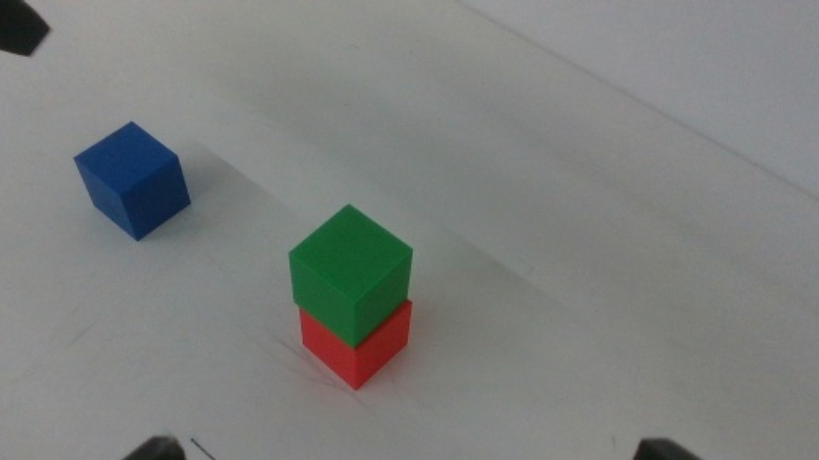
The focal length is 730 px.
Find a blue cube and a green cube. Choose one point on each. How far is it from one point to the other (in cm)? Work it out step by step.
Blue cube: at (131, 170), depth ≈ 49.5 cm
Green cube: at (350, 259), depth ≈ 40.7 cm
Offset in the image plane ≈ 16.3 cm
Depth offset = 49.5 - 40.7 = 8.8 cm
Distance = sqrt(offset in the image plane^2 + depth offset^2) = sqrt(16.3^2 + 8.8^2) = 18.5 cm
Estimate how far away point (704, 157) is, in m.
0.591
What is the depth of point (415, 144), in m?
0.584
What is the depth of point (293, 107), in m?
0.601
